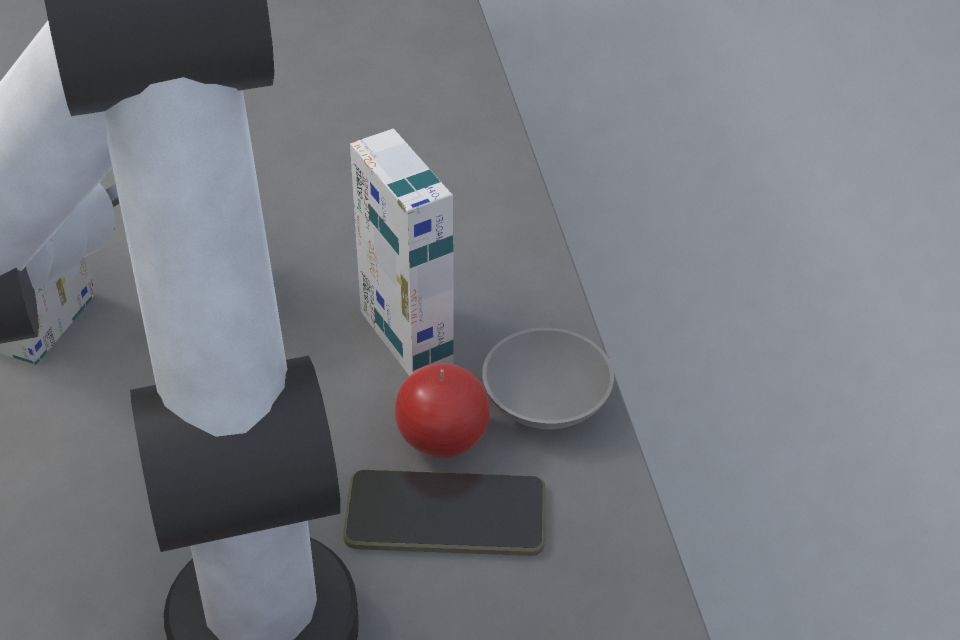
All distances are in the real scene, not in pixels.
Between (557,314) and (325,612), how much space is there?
0.363 m

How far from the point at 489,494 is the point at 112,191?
34.5cm

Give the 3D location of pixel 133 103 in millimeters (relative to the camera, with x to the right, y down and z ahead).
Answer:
(-177, -111, 752)

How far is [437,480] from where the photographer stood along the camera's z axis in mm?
1091

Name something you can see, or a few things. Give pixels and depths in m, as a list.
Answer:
- phone (445, 512): 1.069 m
- box (404, 250): 1.083 m

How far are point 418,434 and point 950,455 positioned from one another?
1141 millimetres

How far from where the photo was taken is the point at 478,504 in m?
1.075

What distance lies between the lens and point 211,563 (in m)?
0.895

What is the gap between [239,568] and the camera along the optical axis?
0.892 meters

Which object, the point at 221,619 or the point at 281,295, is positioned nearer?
the point at 221,619

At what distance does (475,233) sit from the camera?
4.271ft

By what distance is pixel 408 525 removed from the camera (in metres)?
1.061

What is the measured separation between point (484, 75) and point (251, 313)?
0.717m

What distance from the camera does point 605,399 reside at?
1.120 meters

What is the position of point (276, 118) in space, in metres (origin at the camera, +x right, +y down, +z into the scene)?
(-0.196, -0.194, 1.419)

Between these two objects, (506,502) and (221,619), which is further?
(506,502)

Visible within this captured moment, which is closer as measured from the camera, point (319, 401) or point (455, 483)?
point (319, 401)

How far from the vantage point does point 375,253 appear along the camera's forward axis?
44.99 inches
